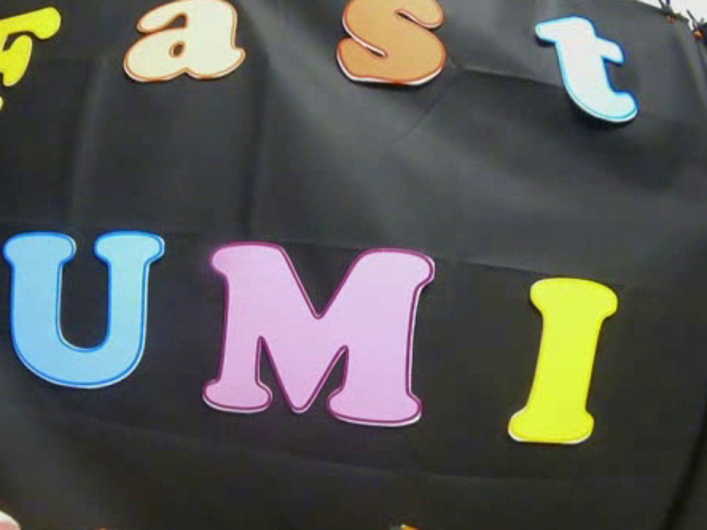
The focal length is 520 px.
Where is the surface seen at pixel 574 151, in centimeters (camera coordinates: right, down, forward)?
(40.6, -24.3, 87.8)

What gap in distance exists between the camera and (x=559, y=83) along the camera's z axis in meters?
0.895

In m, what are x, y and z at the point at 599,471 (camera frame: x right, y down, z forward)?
(0.470, 0.408, 0.814)

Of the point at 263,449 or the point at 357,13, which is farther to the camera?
the point at 357,13

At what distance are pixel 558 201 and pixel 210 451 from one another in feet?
2.565

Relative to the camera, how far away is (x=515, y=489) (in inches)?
31.90

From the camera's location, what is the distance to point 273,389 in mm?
828

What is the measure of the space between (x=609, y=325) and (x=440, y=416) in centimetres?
35.3

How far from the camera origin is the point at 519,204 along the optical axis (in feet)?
2.839

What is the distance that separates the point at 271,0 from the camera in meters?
0.923

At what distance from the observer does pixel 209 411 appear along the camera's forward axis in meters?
0.825

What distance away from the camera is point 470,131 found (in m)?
0.882

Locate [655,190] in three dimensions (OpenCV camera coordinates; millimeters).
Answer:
(580, -180, 873)

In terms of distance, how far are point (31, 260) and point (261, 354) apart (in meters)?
0.497

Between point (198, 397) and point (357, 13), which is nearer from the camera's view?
point (198, 397)

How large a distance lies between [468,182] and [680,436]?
2.251 feet

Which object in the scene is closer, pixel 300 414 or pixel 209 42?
pixel 300 414

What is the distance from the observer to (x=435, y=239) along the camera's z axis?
85.7 centimetres

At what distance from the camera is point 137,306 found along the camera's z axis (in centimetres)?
84.6

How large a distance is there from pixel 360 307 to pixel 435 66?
526mm

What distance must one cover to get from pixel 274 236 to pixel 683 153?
836 millimetres
